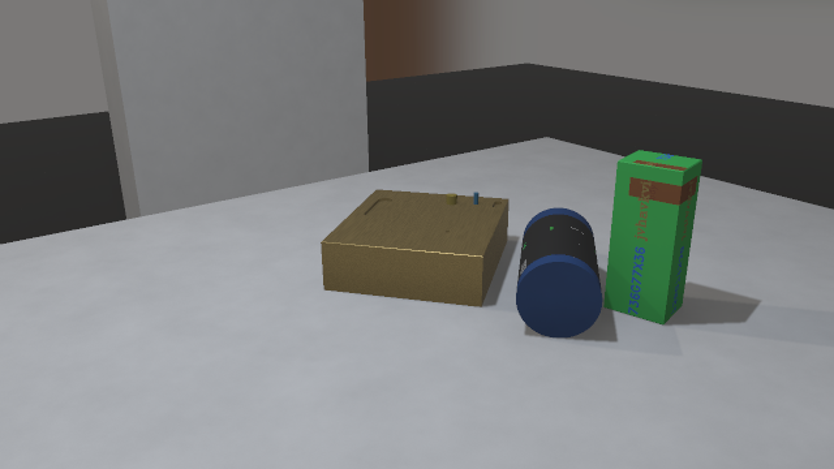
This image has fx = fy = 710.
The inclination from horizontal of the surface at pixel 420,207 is 0 degrees.
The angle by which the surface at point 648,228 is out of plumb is 0 degrees.
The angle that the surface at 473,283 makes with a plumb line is 0 degrees.
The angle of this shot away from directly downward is 69 degrees.
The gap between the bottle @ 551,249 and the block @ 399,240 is 25mm.
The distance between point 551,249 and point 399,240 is 146mm.
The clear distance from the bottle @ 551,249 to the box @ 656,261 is 7mm.
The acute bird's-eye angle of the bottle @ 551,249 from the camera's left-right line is 80 degrees.
